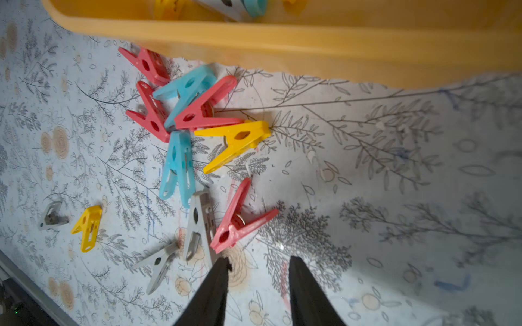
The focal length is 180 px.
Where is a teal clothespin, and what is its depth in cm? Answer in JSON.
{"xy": [178, 169], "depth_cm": 14.3}
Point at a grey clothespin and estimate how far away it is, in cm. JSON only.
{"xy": [160, 260], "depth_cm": 16.7}
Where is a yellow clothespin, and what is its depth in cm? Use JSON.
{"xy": [87, 224], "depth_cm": 20.2}
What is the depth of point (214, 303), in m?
0.067
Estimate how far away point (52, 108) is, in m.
0.237
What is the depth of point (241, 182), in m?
0.135
